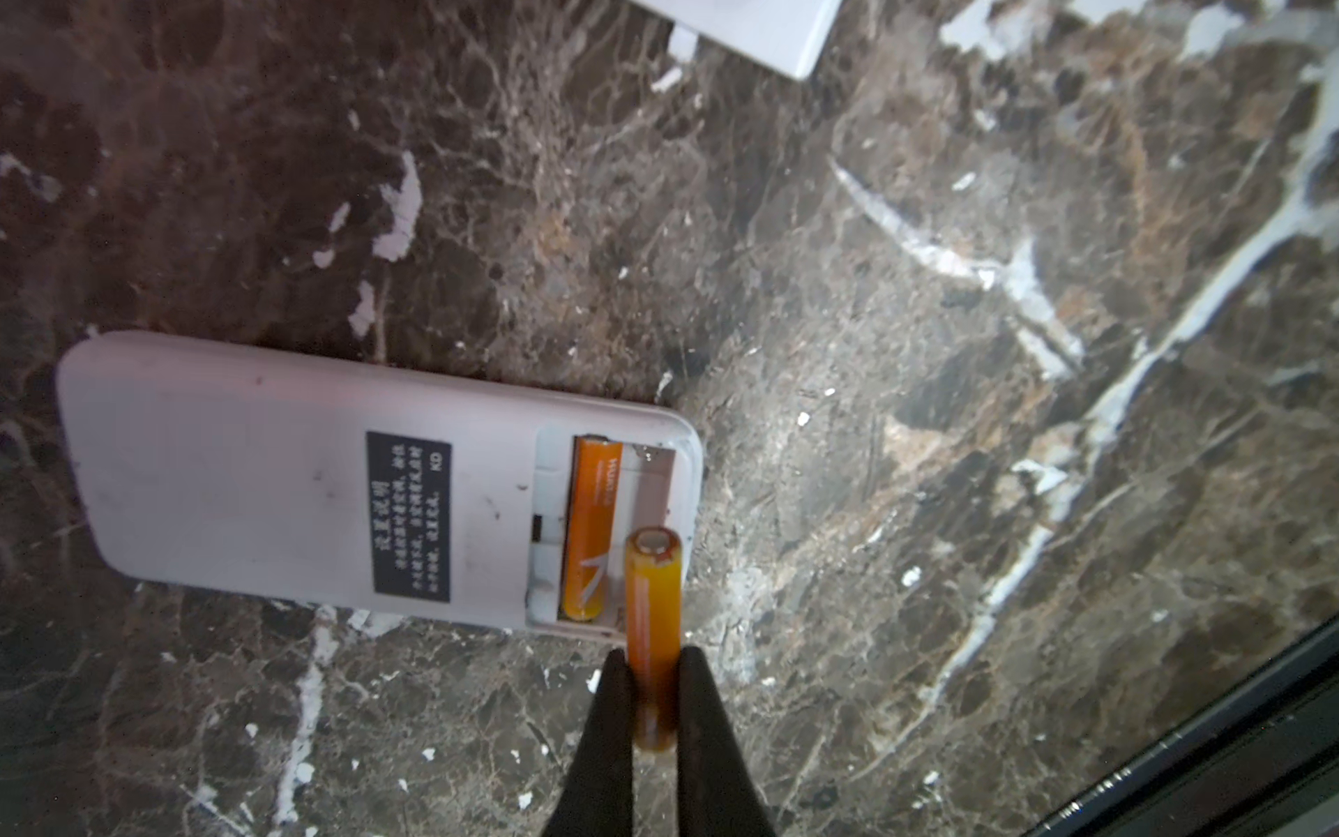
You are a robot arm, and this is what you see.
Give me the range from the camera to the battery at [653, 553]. Roughly 7.9cm.
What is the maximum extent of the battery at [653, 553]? 4.2cm or so.
